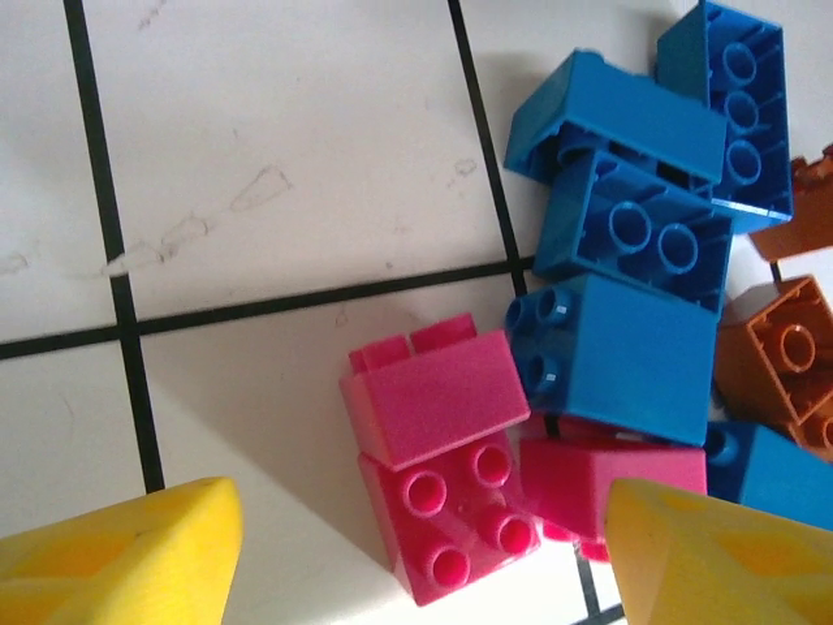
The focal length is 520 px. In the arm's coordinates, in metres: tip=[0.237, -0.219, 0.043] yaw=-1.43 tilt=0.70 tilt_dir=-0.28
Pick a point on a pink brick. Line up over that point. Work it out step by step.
Pink brick: at (423, 404)
Spot straight below the gripper: (400, 491)
Error right in the picture ≈ 0.002 m
Error up in the picture ≈ 0.018 m
Picture right, in the arm's axes = (cos(yaw), sin(yaw)) = (cos(-1.43), sin(-1.43)) = (0.140, -0.990)
Picture up, in the arm's axes = (-sin(yaw), cos(yaw)) = (0.990, 0.140)
Move = error right * picture right + error up * picture up = 0.002 * (0.140, -0.990) + 0.018 * (0.990, 0.140) = (0.018, 0.001) m
New position = tip + move = (0.237, -0.219) + (0.018, 0.001) = (0.255, -0.218) m
Length of the move = sqrt(0.018^2 + 0.001^2) = 0.018 m
Lined up before the move (within 0.02 m)? 0.018 < 0.02, so yes
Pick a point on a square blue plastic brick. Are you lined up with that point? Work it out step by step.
Square blue plastic brick: at (617, 222)
Spot straight below the gripper: (400, 491)
Error right in the picture ≈ 0.060 m
Error up in the picture ≈ 0.066 m
Picture right, in the arm's axes = (cos(yaw), sin(yaw)) = (cos(-1.43), sin(-1.43)) = (0.140, -0.990)
Picture up, in the arm's axes = (-sin(yaw), cos(yaw)) = (0.990, 0.140)
Move = error right * picture right + error up * picture up = 0.060 * (0.140, -0.990) + 0.066 * (0.990, 0.140) = (0.074, -0.050) m
New position = tip + move = (0.237, -0.219) + (0.074, -0.050) = (0.311, -0.269) m
Length of the move = sqrt(0.074^2 + (-0.050)^2) = 0.089 m
Lined up (within 0.02 m)? 0.089 >= 0.02, so no
